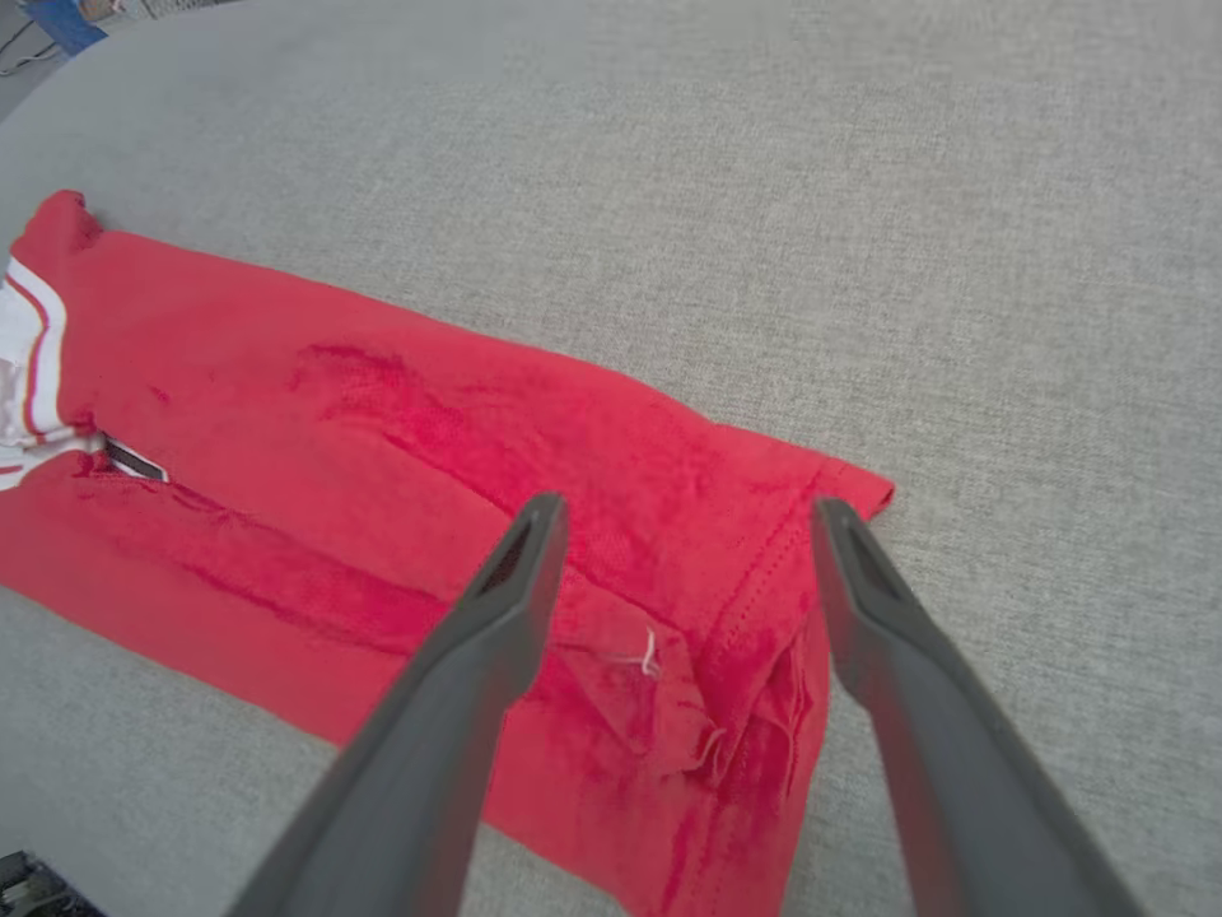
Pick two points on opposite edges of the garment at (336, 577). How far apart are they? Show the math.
Physical size ≈ 13.4 cm
Edges: (283, 716), (436, 321)
Size in pixels = sqrt((436 - 283)^2 + (716 - 321)^2) = 424 px
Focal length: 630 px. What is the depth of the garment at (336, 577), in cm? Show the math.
Depth = focal length * physical size / size in pixels = 630 * 13.4 / 424 = 19.9 cm
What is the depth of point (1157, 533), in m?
0.151
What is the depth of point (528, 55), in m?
0.292
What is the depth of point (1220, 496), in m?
0.151
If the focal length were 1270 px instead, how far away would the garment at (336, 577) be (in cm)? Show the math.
Depth = focal length * physical size / size in pixels = 1270 * 13.4 / 424 = 40.1 cm
